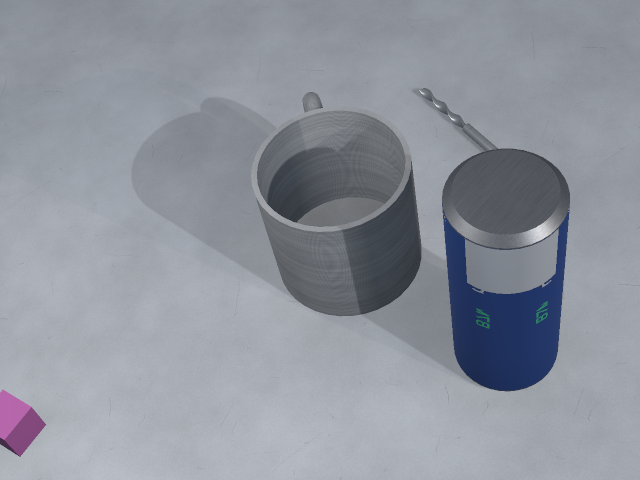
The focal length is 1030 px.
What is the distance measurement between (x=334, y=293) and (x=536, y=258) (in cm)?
14.5

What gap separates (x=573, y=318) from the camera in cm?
54.1

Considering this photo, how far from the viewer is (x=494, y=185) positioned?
431 mm

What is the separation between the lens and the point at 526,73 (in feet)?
2.121

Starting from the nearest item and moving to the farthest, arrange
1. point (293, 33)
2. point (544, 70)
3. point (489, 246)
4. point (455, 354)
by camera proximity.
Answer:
point (489, 246) < point (455, 354) < point (544, 70) < point (293, 33)

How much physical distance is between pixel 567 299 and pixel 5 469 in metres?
0.310

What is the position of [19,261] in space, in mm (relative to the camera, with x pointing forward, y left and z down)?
(618, 181, 13)

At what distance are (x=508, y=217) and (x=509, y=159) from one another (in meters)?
0.031

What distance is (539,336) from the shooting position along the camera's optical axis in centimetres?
48.0

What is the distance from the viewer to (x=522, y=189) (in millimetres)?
428

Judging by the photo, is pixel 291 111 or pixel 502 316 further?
pixel 291 111

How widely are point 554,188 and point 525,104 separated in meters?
0.217

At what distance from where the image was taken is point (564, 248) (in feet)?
1.452

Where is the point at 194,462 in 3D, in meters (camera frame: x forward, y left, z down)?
(0.524, 0.064, 0.114)

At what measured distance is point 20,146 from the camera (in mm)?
674

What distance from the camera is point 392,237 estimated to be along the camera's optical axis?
0.521m

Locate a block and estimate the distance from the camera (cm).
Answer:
(17, 423), 52.8 cm

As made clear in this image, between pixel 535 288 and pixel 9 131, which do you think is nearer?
pixel 535 288
